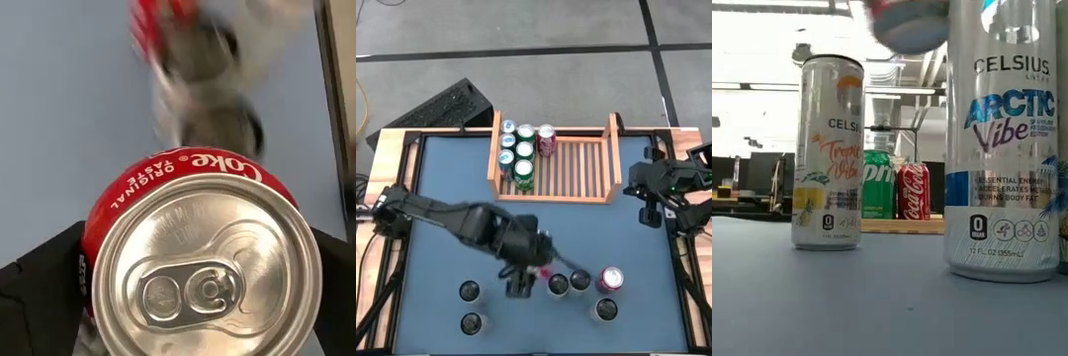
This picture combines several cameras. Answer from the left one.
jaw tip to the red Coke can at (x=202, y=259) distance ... 38 millimetres.
